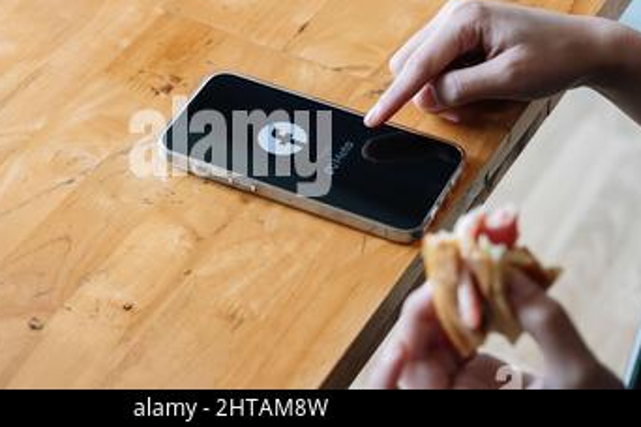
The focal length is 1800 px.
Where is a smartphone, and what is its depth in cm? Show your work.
Location: (312, 156)
Edges: (173, 118), (447, 193)
Span in pixels = √((447 - 173)² + (193 - 118)²) = 284 px
Real span ≈ 14.4 cm
Distance from the camera = focal length · real span / span in pixels = 1800 · 14.4 / 284 = 91.3 cm
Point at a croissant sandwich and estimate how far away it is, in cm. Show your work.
Location: (478, 278)
Edges: (465, 356), (490, 214)
Span in pixels = √((490 - 465)² + (356 - 214)²) = 144 px
Real span ≈ 6.3 cm
Distance from the camera = focal length · real span / span in pixels = 1800 · 6.3 / 144 = 78.8 cm
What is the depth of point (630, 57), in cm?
100.1
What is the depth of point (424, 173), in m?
0.908
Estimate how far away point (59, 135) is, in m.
0.938
